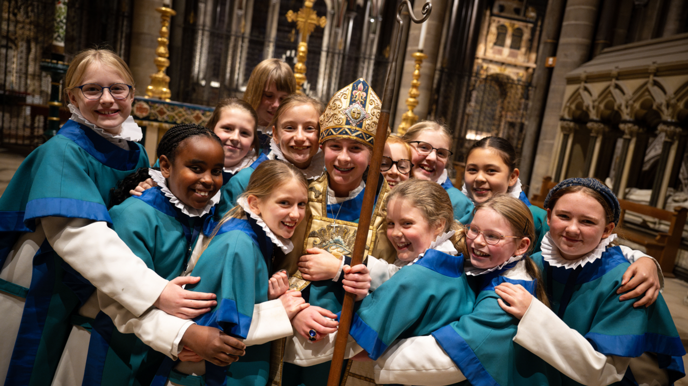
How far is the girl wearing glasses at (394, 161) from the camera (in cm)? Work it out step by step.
Edge pixels: (400, 137), (391, 188)
Physical size ≈ 28.6 cm
Size in the image = √((400 − 391)² + (188 − 137)²) = 52 px
Focal length ≈ 450 px
Depth = focal length × physical size ÷ size in the image = 450 × 28.6 ÷ 52 = 247.5 cm
